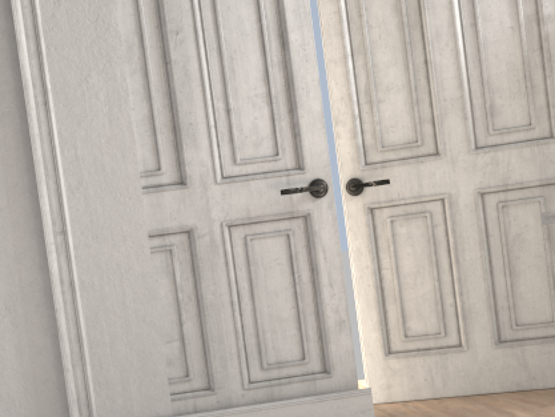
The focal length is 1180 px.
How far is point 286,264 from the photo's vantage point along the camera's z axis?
4.92 meters

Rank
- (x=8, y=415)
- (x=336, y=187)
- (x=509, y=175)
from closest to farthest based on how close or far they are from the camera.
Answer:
(x=8, y=415)
(x=509, y=175)
(x=336, y=187)

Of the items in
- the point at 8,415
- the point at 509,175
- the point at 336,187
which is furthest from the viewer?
the point at 336,187

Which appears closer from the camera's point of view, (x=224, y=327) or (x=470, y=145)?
(x=224, y=327)

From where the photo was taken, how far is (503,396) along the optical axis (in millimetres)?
5073

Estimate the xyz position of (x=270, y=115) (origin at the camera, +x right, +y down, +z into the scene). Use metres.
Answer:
(-0.03, -0.38, 4.93)

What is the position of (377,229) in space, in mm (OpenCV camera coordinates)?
(448, 98, 5328)

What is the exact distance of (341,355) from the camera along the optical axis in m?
4.91

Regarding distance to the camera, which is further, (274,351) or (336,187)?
(336,187)

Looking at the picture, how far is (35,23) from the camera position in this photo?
15.6 feet

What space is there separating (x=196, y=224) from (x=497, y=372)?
1.49 metres

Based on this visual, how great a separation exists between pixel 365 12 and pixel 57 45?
1.40 m

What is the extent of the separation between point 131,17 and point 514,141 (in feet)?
5.62

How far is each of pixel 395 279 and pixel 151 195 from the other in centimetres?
121

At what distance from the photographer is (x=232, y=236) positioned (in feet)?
16.0

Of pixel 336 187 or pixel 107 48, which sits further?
pixel 336 187

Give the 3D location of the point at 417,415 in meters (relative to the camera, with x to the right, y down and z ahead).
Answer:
(0.58, 0.86, 4.87)

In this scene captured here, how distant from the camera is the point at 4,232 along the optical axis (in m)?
4.72

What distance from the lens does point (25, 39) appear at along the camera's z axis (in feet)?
15.6

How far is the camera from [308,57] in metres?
4.94

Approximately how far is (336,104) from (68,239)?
139 centimetres

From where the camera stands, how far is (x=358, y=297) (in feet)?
17.5

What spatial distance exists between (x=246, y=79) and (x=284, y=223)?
610 millimetres
